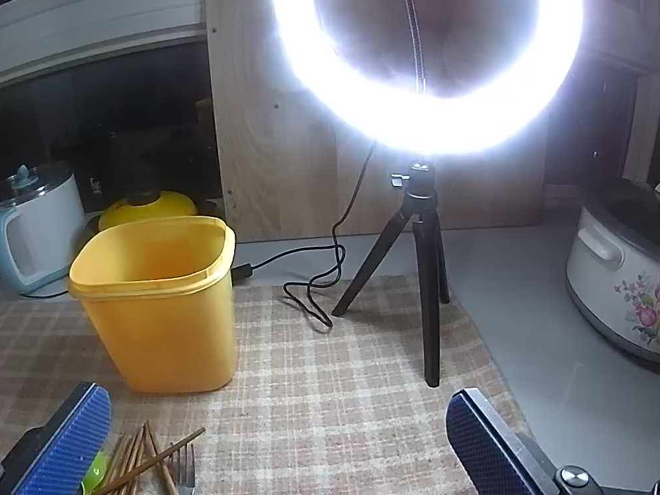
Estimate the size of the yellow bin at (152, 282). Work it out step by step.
Real size ≈ 17.3 cm
Edges: (150, 219), (154, 392)
Size in pixels = √((154 − 150)² + (392 − 219)²) = 173 px
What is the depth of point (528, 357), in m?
0.38
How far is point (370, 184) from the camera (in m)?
0.60
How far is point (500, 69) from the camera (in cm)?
51.8
